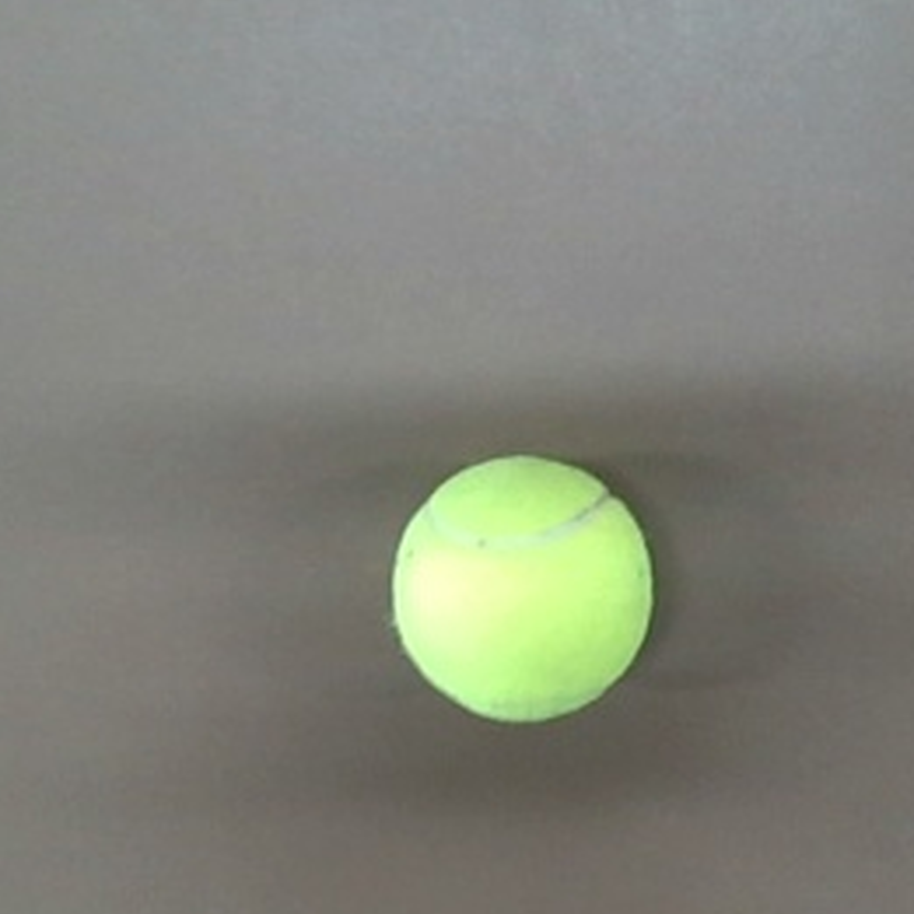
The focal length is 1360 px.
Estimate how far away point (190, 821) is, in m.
0.404
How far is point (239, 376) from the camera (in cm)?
36.6
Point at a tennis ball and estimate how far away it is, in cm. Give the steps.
Position in the image: (527, 572)
Endpoints: (521, 457), (521, 719)
Apparent size = 719 - 457 = 262 px
Actual size ≈ 6.6 cm
Distance from the camera = focal length · actual size / apparent size = 1360 · 6.6 / 262 = 34.3 cm
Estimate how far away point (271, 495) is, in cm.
37.5
